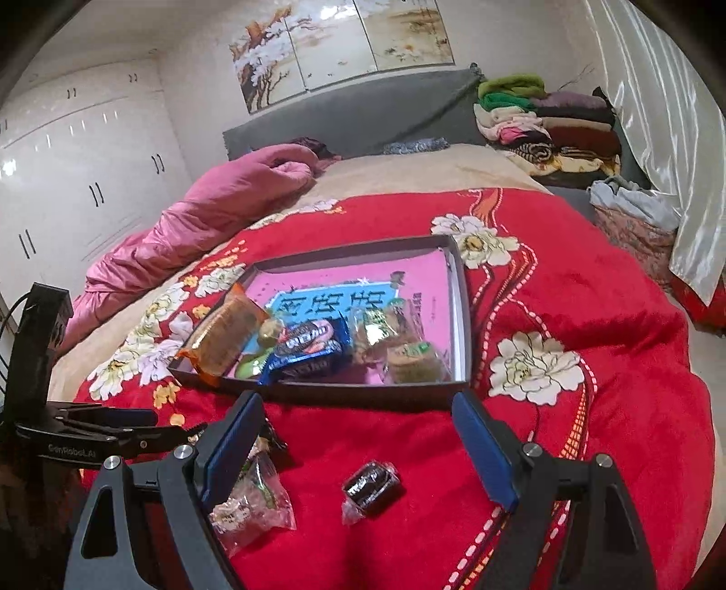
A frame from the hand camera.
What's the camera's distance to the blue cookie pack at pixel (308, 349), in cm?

around 20.5 centimetres

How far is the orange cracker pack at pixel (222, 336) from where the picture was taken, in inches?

around 9.0 inches

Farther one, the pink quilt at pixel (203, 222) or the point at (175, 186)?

the point at (175, 186)

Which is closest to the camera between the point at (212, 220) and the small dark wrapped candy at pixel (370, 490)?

the small dark wrapped candy at pixel (370, 490)

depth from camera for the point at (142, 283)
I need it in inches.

around 25.1 inches

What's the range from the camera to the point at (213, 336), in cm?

around 22.2 centimetres

